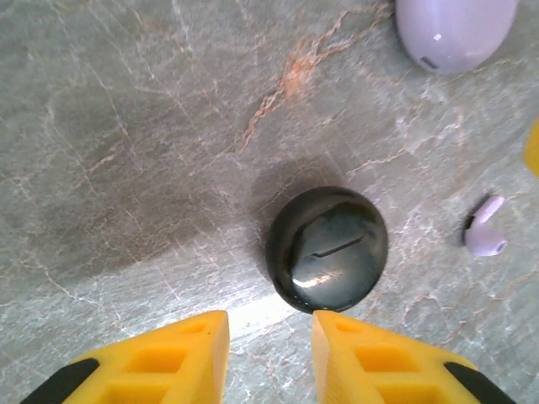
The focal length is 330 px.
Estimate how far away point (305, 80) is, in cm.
12.2
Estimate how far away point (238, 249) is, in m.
0.12
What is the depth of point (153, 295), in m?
0.12
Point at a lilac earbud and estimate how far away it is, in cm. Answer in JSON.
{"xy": [483, 241], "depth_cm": 16.1}
